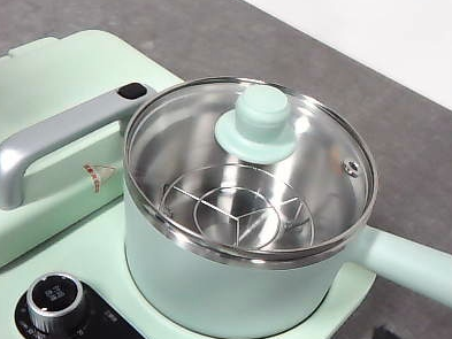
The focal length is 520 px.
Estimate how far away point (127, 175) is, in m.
0.30
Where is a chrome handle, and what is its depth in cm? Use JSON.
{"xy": [53, 132], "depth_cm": 33.5}
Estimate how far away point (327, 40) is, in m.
0.73
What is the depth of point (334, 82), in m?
0.66
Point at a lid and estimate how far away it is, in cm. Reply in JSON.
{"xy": [252, 175], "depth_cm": 36.4}
